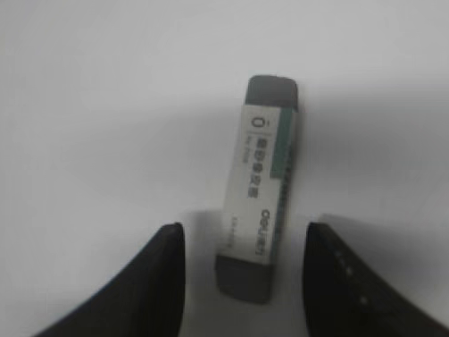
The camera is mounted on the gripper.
Compute the depth of the eraser in camera coordinates.
Answer:
4.8 inches.
Please give the horizontal and the vertical move that line up the jaws with the eraser.
Answer:
Right: 0.1 inches, up: 0.7 inches.
